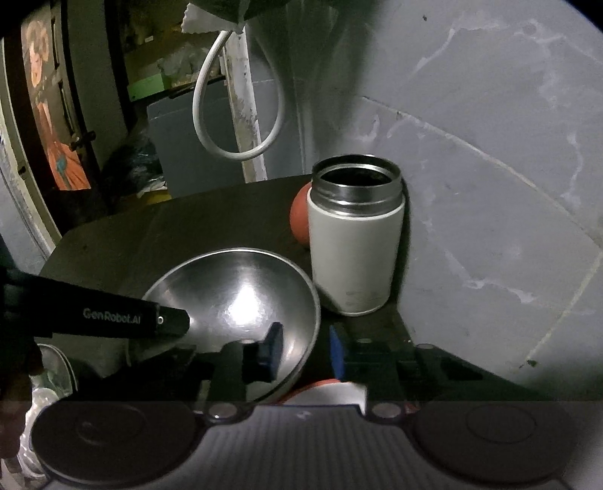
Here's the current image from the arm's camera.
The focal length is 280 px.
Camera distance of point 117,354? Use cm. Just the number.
19.5
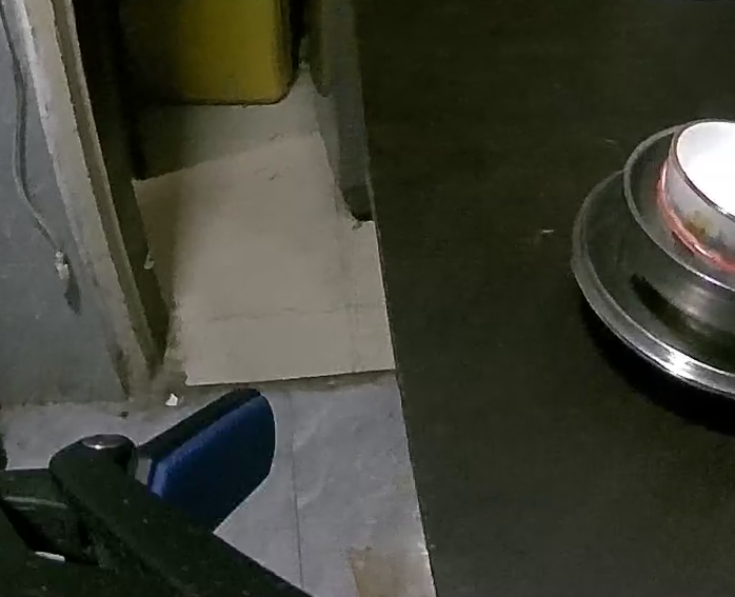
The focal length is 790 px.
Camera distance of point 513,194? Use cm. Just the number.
41.8
